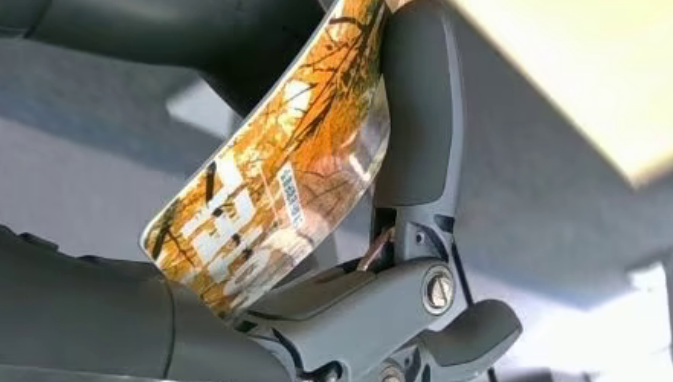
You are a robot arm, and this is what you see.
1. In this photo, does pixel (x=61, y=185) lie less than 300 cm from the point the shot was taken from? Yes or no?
yes
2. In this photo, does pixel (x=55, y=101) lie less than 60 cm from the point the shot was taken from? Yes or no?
no
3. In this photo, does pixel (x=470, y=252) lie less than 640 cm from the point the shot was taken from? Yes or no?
yes
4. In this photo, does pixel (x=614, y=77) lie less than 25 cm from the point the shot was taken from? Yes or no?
no
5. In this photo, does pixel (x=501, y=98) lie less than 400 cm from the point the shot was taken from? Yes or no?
yes
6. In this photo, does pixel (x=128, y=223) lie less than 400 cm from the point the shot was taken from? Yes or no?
yes
